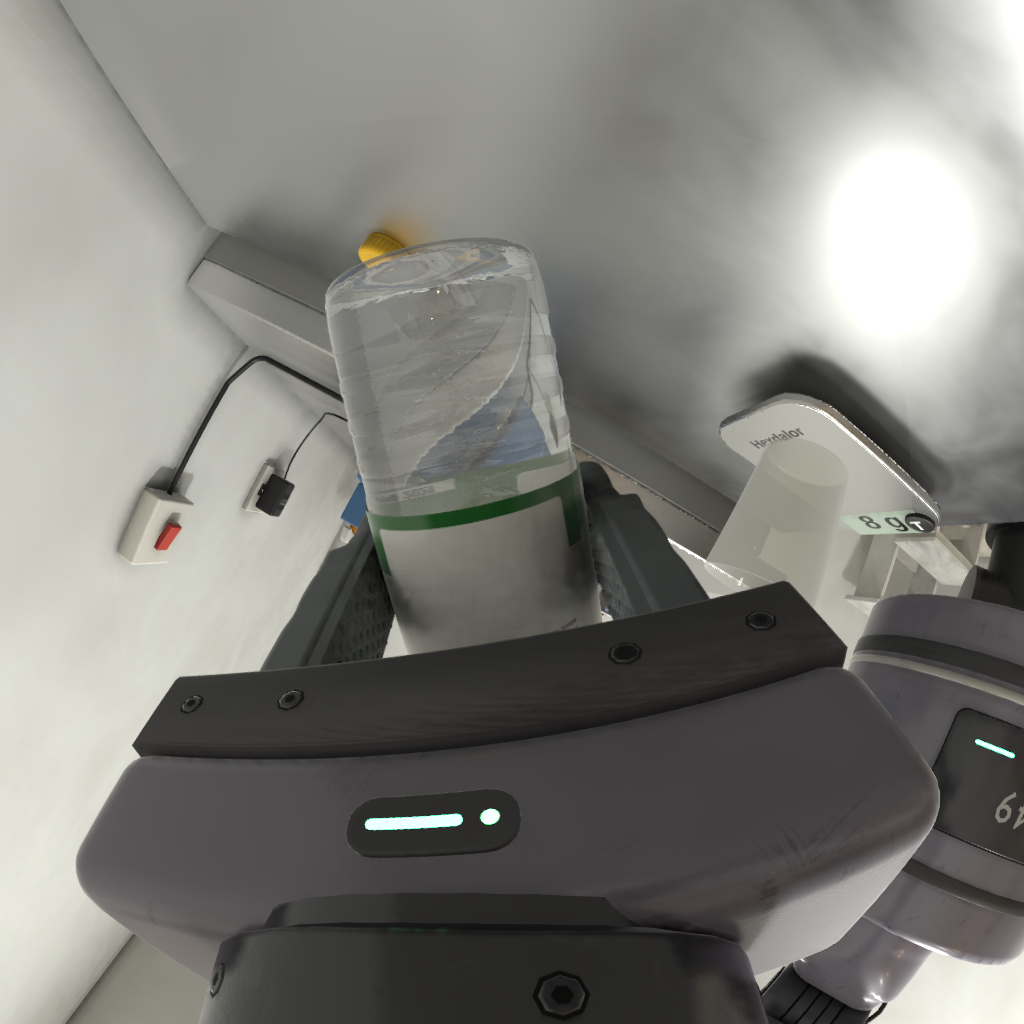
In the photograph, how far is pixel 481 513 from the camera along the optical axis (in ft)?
0.387

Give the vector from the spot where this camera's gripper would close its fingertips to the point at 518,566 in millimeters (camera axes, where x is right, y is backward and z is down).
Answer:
(10, 63, 13)

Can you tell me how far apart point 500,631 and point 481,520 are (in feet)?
0.096

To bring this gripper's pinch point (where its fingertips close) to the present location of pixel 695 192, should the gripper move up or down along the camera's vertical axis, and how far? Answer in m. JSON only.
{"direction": "up", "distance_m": 0.103}

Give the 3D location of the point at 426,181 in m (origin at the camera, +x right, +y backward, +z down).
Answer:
(-0.038, -0.193, -0.149)

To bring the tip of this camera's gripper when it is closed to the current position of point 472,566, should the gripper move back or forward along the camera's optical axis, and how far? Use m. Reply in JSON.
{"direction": "back", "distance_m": 0.065}

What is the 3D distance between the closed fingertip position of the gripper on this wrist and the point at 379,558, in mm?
56

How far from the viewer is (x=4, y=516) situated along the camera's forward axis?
10.42 inches

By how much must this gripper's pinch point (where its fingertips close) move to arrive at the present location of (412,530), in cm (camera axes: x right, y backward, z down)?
(-1.5, 6.4, 0.5)

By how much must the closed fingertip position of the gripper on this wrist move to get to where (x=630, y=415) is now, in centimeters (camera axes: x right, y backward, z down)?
(9.0, -15.5, -6.6)

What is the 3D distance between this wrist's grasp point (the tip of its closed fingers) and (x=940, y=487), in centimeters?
22.6

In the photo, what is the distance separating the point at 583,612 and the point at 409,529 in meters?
0.053

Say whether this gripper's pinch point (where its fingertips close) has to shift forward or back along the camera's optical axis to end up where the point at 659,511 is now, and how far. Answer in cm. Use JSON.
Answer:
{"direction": "forward", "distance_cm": 22.2}

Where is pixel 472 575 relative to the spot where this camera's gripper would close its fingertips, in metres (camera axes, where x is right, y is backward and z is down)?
(-0.001, 0.064, 0.016)

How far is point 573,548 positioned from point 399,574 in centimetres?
4.6

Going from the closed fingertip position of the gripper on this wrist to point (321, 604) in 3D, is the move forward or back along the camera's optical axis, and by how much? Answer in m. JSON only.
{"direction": "back", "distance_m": 0.068}

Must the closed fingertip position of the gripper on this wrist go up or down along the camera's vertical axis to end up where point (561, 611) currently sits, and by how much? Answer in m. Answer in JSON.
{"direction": "down", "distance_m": 0.026}

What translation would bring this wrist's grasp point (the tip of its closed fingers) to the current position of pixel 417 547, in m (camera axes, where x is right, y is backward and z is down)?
(-0.014, 0.063, 0.009)

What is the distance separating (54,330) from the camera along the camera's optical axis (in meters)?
0.248

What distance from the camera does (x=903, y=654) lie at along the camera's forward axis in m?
0.329
